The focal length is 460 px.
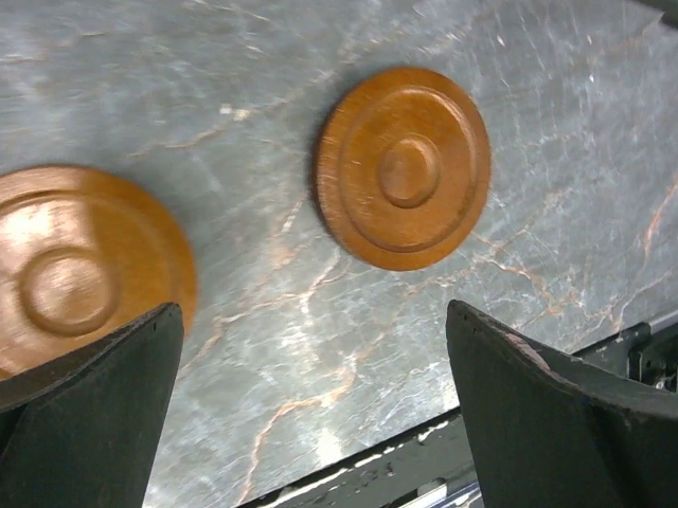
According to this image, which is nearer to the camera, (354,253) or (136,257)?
(136,257)

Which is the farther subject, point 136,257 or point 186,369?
point 186,369

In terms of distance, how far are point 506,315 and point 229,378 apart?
18.8cm

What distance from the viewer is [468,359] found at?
0.127 metres

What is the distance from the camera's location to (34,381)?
82mm

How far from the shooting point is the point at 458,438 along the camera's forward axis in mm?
315

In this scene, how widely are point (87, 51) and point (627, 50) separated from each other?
1.084 feet

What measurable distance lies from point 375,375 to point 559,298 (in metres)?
0.151

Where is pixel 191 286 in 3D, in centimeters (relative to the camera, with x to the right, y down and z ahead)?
(-7.0, 1.5, 21.3)

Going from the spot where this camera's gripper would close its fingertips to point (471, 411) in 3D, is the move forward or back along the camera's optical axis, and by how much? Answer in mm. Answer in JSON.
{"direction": "back", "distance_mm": 24}

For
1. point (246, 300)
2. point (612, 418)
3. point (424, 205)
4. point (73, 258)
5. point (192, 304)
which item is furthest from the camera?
point (424, 205)

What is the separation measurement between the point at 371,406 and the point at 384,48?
0.206 meters

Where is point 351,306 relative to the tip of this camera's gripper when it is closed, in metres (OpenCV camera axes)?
(0.016, 0.011, 0.114)

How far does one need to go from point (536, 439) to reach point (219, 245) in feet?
0.564

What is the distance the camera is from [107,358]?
0.312 feet

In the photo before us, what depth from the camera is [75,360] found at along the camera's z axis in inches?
3.67

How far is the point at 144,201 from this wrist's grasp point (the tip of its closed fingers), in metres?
0.101

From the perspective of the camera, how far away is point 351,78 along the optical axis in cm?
23.8

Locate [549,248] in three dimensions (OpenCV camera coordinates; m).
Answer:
(0.143, -0.004, 0.319)

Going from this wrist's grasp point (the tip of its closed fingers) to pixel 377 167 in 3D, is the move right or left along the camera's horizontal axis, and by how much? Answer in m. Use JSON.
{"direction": "right", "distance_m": 0.029}

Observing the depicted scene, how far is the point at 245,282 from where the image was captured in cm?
23.4

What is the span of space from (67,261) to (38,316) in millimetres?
27

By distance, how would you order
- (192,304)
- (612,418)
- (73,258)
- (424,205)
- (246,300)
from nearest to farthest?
(612,418)
(73,258)
(192,304)
(246,300)
(424,205)

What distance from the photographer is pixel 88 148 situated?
0.636ft

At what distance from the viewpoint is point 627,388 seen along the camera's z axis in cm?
8.1

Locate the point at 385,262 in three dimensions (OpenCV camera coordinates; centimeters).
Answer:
(2.5, 0.5, 25.6)

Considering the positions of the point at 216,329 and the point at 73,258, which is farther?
the point at 216,329
